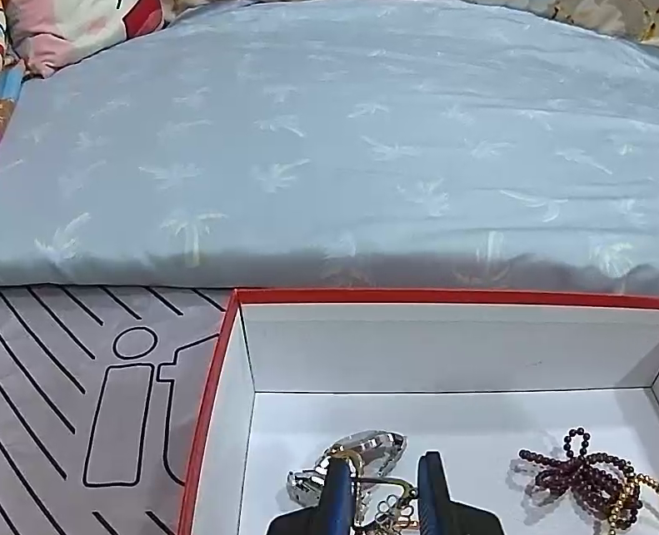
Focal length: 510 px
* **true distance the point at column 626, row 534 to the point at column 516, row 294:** 12.2 centimetres
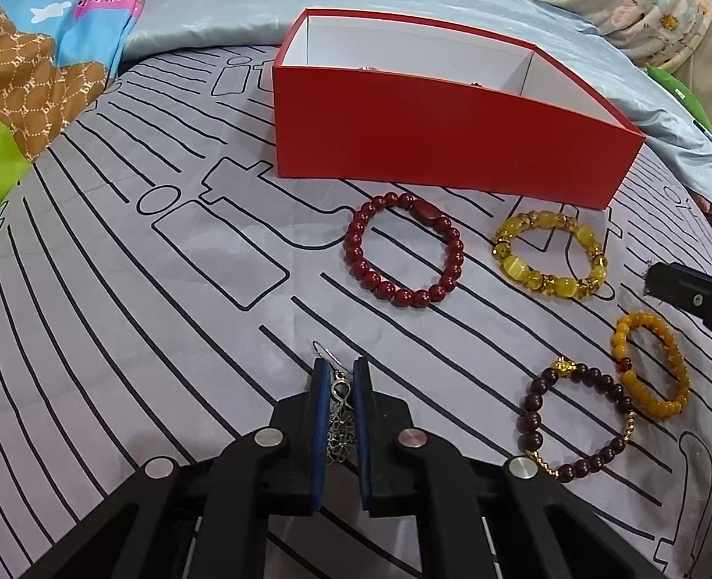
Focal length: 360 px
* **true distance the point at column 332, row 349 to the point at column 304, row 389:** 1.9 centimetres
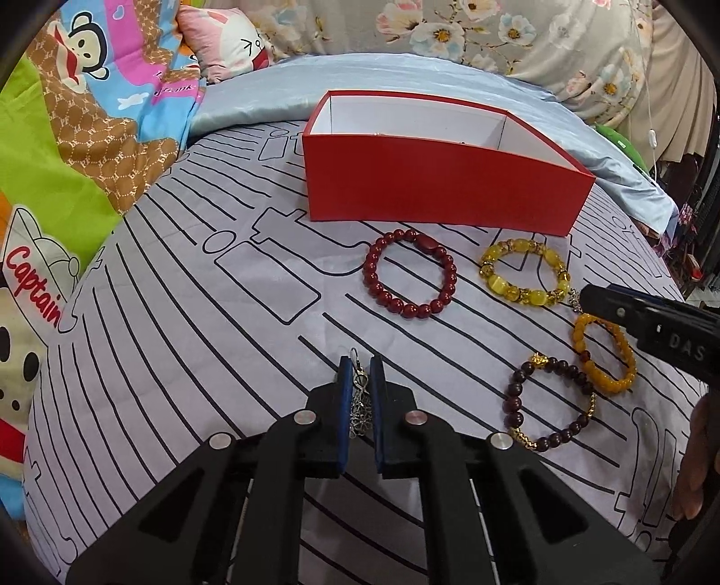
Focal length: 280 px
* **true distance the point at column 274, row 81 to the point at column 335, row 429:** 66.2 centimetres
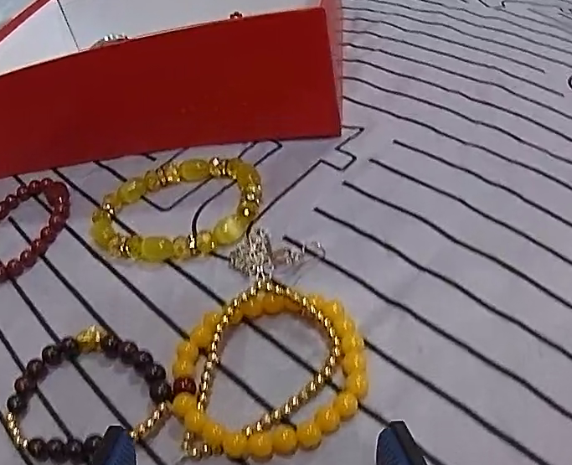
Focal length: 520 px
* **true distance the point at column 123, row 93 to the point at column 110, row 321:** 11.2 centimetres
